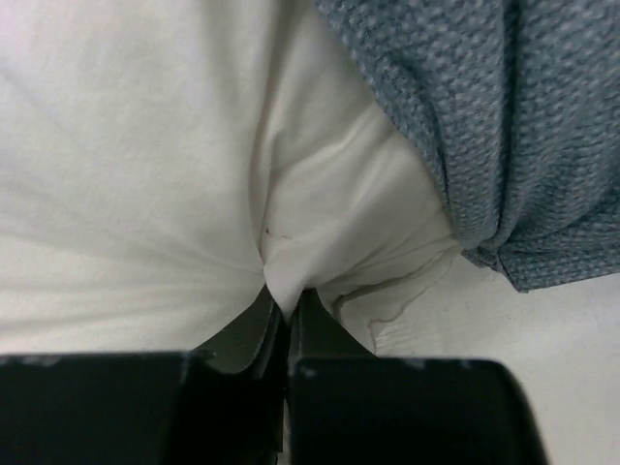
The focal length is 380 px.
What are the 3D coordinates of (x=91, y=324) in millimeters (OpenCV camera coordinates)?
(-129, 52, 225)

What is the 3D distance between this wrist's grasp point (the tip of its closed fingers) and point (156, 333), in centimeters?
11.0

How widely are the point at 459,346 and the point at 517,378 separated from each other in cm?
4.2

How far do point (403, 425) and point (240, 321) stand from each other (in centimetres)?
7.0

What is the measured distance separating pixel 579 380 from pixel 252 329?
0.788 feet

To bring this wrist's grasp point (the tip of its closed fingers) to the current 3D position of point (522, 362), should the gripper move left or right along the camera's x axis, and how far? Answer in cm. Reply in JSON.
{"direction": "right", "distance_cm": 13.9}

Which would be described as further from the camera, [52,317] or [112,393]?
[52,317]

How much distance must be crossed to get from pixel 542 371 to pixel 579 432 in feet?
0.142

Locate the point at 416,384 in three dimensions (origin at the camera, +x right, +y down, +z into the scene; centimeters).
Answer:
(0.9, 1.2, 3.2)

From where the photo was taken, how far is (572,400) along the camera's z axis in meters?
0.233

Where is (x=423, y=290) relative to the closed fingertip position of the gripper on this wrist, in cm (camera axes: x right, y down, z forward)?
(7.6, 1.6, 8.5)

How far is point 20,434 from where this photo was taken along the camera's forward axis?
0.030 meters

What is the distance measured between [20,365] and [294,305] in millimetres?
80

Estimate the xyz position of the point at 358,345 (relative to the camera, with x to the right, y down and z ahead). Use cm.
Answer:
(1.1, 2.3, 7.9)

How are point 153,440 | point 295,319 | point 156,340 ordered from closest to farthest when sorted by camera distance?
point 153,440
point 295,319
point 156,340

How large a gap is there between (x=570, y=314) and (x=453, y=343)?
7.4cm

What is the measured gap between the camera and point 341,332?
89mm

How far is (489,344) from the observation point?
0.236 metres

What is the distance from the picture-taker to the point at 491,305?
0.237 metres

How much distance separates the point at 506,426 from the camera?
0.098 feet

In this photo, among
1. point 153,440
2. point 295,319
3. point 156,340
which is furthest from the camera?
point 156,340

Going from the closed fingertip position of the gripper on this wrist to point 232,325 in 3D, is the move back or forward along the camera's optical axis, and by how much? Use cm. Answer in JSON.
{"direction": "back", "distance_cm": 5.7}

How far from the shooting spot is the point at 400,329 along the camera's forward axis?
0.785 feet

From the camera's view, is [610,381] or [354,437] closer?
[354,437]

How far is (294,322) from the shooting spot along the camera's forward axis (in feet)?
0.321

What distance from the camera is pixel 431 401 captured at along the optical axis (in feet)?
0.106

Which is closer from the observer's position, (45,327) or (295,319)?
(295,319)
